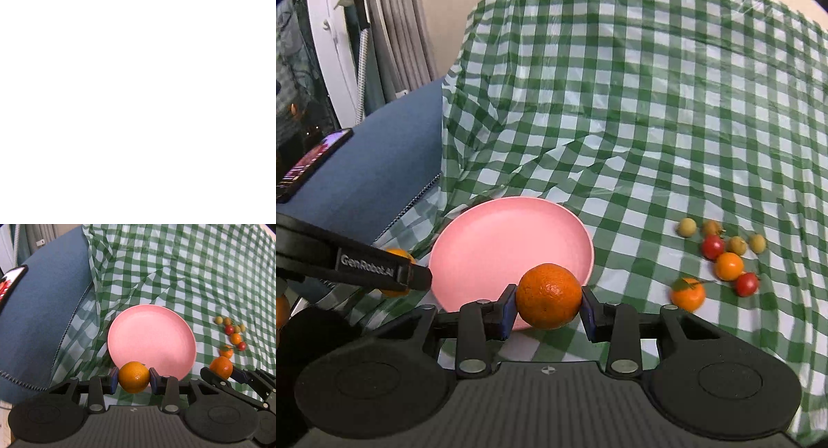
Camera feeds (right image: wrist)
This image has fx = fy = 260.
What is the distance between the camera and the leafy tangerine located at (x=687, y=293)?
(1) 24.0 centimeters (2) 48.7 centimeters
(1)
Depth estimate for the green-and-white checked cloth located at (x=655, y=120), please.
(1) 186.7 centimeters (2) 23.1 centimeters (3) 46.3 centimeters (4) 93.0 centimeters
(3)
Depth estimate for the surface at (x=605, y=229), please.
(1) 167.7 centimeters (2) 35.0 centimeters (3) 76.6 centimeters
(2)
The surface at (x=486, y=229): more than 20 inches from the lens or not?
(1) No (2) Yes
(1)
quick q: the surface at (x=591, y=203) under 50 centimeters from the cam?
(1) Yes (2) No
(1)
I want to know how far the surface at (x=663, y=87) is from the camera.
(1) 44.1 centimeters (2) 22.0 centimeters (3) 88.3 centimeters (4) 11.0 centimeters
(1)
